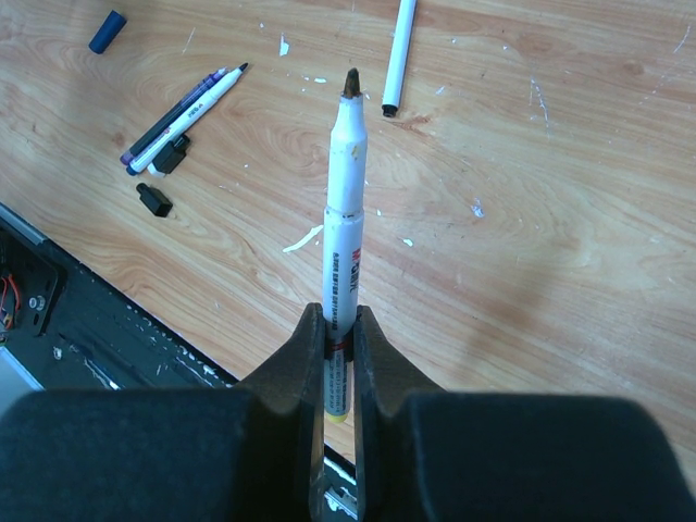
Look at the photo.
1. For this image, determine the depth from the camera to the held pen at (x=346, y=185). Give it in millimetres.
Somewhere near 94 millimetres.
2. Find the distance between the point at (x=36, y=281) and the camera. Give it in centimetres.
About 39.0 centimetres from the camera.
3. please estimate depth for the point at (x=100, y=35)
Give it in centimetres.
That's 36.6 centimetres.
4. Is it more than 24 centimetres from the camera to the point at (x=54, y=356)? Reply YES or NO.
YES
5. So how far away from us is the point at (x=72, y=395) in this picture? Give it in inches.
Depth: 1.3 inches.
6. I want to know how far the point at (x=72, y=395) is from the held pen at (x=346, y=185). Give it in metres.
Best guess: 0.070 metres.
